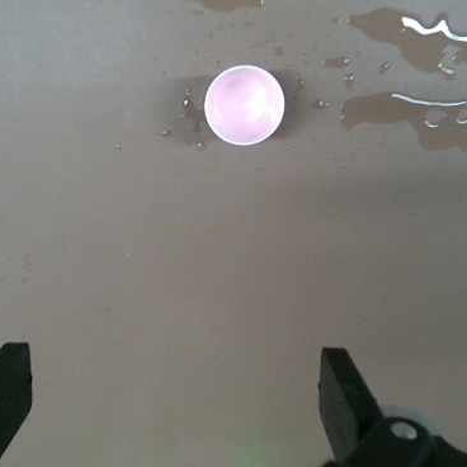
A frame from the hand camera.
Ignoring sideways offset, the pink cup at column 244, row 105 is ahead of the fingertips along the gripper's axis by 353 mm.
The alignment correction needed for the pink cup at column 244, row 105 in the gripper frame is 47 mm right and 116 mm up.
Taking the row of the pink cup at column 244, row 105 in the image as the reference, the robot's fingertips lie below it.
